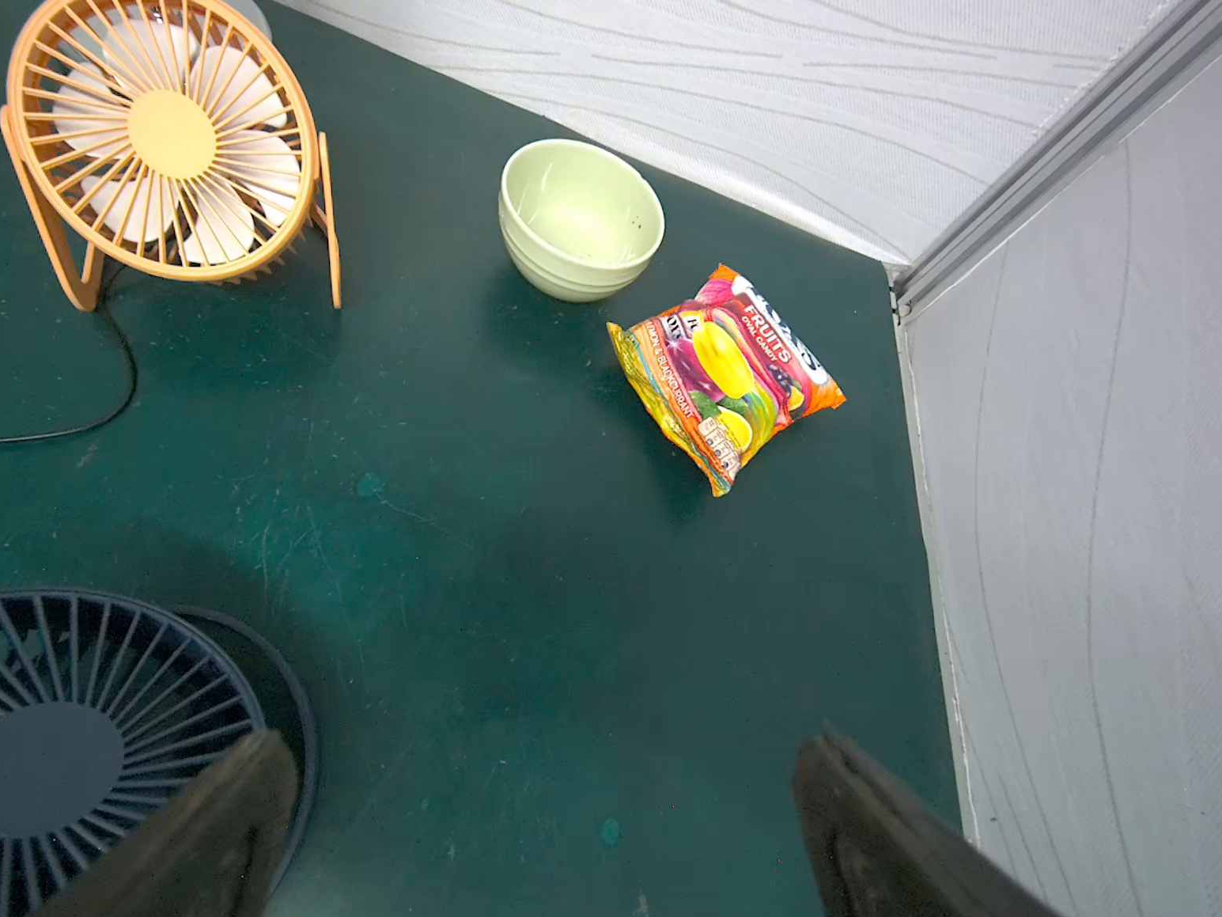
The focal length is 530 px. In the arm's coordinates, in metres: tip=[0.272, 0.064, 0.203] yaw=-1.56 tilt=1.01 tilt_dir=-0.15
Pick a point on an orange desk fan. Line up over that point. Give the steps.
Orange desk fan: at (160, 140)
Going straight down, the gripper lands at: (437, 784)
Gap right in the image ≈ -0.176 m
Gap up in the image ≈ 0.264 m
Image right, in the arm's axes = (cos(yaw), sin(yaw)) = (cos(-1.56), sin(-1.56)) = (0.011, -1.000)
Image up, in the arm's axes = (-sin(yaw), cos(yaw)) = (1.000, 0.011)
Move = gap right × image right + gap up × image up = -0.176 × (0.011, -1.000) + 0.264 × (1.000, 0.011) = (0.262, 0.179) m
Target = tip + move = (0.272, 0.064) + (0.262, 0.179) = (0.534, 0.243) m
Length of the move = √(0.262² + 0.179²) = 0.317 m
Already lined up (within 0.02 m)? 0.317 ≥ 0.02, so no
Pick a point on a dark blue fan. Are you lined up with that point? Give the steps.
Dark blue fan: at (3, 739)
Going straight down, the gripper lands at: (437, 784)
Gap right in the image ≈ -0.134 m
Gap up in the image ≈ 0.007 m
Image right, in the arm's axes = (cos(yaw), sin(yaw)) = (cos(-1.56), sin(-1.56)) = (0.011, -1.000)
Image up, in the arm's axes = (-sin(yaw), cos(yaw)) = (1.000, 0.011)
Move = gap right × image right + gap up × image up = -0.134 × (0.011, -1.000) + 0.007 × (1.000, 0.011) = (0.006, 0.134) m
Target = tip + move = (0.272, 0.064) + (0.006, 0.134) = (0.278, 0.198) m
Length of the move = √(0.006² + 0.134²) = 0.134 m
Lined up (within 0.02 m)? 0.134 ≥ 0.02, so no
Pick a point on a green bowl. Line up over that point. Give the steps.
Green bowl: at (580, 217)
Going straight down, the gripper lands at: (437, 784)
Gap right in the image ≈ 0.073 m
Gap up in the image ≈ 0.369 m
Image right, in the arm's axes = (cos(yaw), sin(yaw)) = (cos(-1.56), sin(-1.56)) = (0.011, -1.000)
Image up, in the arm's axes = (-sin(yaw), cos(yaw)) = (1.000, 0.011)
Move = gap right × image right + gap up × image up = 0.073 × (0.011, -1.000) + 0.369 × (1.000, 0.011) = (0.370, -0.069) m
Target = tip + move = (0.272, 0.064) + (0.370, -0.069) = (0.642, -0.005) m
Length of the move = √(0.370² + (-0.069)²) = 0.376 m
Already lined up (within 0.02 m)? 0.376 ≥ 0.02, so no
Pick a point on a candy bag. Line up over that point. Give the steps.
Candy bag: at (726, 370)
Going straight down, the gripper lands at: (437, 784)
Gap right in the image ≈ 0.166 m
Gap up in the image ≈ 0.229 m
Image right, in the arm's axes = (cos(yaw), sin(yaw)) = (cos(-1.56), sin(-1.56)) = (0.011, -1.000)
Image up, in the arm's axes = (-sin(yaw), cos(yaw)) = (1.000, 0.011)
Move = gap right × image right + gap up × image up = 0.166 × (0.011, -1.000) + 0.229 × (1.000, 0.011) = (0.231, -0.163) m
Target = tip + move = (0.272, 0.064) + (0.231, -0.163) = (0.503, -0.099) m
Length of the move = √(0.231² + (-0.163)²) = 0.283 m
Already lined up (within 0.02 m)? 0.283 ≥ 0.02, so no
